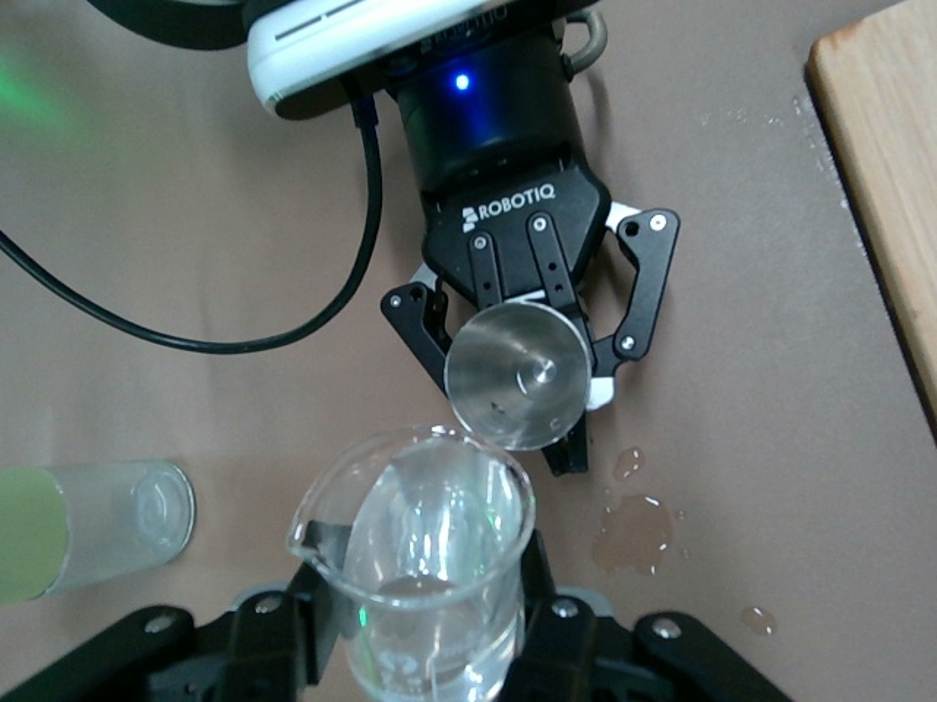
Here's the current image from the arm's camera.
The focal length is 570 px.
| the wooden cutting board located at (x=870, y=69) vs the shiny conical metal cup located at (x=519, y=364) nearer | the shiny conical metal cup |
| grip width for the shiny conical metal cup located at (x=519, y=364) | 4.5 cm |
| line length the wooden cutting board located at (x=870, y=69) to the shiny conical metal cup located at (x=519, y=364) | 20.3 cm |
